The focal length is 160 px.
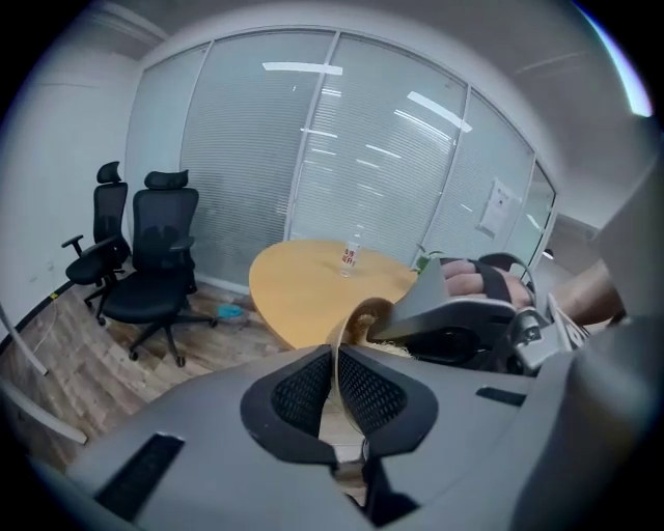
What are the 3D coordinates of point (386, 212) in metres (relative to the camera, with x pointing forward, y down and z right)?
(1.099, -0.417, 0.407)

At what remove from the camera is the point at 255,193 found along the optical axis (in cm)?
105.4

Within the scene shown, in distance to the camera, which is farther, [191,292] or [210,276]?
[210,276]

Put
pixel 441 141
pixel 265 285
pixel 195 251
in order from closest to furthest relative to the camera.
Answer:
1. pixel 265 285
2. pixel 441 141
3. pixel 195 251

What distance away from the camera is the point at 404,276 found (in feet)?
2.843

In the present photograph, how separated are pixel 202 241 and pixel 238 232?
16.61 inches

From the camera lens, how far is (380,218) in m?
1.121

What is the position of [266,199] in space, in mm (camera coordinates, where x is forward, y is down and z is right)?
(1076, -514, -495)

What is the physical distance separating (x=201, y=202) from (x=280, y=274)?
1.190 m

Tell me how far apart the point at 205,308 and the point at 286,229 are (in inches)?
39.85

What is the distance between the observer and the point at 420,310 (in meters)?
0.097

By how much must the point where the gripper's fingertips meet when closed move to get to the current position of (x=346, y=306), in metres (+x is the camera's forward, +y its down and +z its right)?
(0.401, 0.076, 0.039)

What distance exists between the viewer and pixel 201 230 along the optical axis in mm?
1173

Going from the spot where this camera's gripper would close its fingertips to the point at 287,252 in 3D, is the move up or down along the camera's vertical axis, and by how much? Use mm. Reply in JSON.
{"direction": "up", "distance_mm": 130}

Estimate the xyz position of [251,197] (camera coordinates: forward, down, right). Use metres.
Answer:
(1.067, -0.539, -0.615)

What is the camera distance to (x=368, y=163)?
0.951 metres

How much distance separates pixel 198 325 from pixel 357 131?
185.0 centimetres

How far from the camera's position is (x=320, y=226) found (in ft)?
3.789

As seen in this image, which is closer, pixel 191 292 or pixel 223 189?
pixel 191 292

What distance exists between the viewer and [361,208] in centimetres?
109.4

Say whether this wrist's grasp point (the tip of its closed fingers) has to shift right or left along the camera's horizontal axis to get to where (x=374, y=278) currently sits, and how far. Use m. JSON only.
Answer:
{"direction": "right", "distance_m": 0.197}

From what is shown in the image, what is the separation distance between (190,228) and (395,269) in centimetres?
178.1

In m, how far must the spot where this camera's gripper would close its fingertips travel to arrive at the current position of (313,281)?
0.491

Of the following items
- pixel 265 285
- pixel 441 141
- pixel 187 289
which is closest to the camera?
pixel 265 285

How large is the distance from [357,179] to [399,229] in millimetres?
500

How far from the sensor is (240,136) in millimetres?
851

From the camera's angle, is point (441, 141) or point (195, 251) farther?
point (195, 251)
